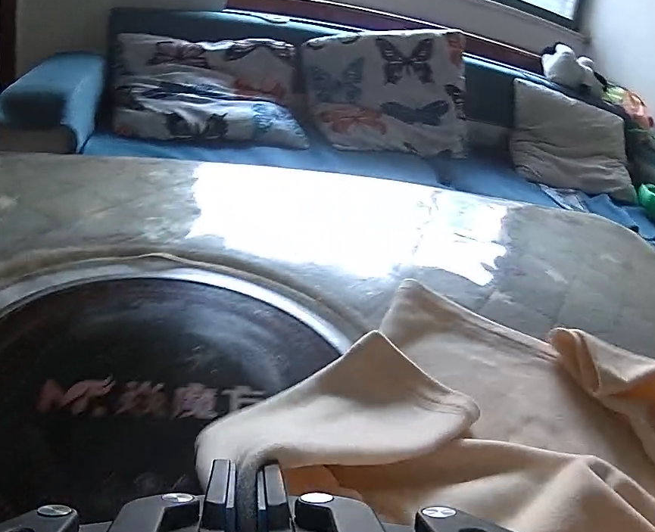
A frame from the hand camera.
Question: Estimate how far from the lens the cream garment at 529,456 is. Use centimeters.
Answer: 22.3 cm

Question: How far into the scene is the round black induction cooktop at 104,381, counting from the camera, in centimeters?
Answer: 26.2 cm

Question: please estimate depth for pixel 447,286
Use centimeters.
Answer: 41.9 cm

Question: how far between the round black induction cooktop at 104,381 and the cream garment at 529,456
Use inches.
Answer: 8.1 in

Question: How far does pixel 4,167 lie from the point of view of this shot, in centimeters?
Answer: 46.3 cm

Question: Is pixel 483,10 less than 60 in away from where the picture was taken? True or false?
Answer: false

